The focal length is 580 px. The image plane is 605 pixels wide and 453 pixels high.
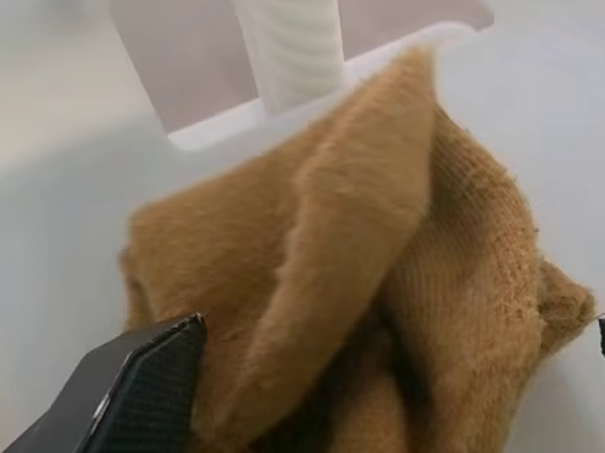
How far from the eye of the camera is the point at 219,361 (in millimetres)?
96

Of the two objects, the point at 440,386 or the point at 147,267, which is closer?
the point at 440,386

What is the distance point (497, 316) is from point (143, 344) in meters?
0.051

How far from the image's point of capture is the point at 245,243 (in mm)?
104

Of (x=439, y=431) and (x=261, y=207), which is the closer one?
(x=439, y=431)

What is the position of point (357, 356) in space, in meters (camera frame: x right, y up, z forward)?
(0.009, -0.021, 0.093)

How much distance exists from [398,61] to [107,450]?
7.2cm

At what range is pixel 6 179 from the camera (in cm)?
16.5

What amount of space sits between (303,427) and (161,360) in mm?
25

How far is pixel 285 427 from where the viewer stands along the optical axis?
8.9 cm

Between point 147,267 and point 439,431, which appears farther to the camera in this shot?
point 147,267

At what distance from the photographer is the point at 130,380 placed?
0.236 ft

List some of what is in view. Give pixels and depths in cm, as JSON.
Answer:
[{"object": "mustard-yellow sock", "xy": [369, 361], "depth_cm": 9.2}]

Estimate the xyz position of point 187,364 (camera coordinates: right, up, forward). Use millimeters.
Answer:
(-17, -21, 86)

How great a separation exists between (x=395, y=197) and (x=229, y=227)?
35 millimetres

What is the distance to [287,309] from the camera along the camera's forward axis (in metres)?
0.087

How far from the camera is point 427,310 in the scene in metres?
0.089

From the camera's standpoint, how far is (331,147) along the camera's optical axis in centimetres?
9.0
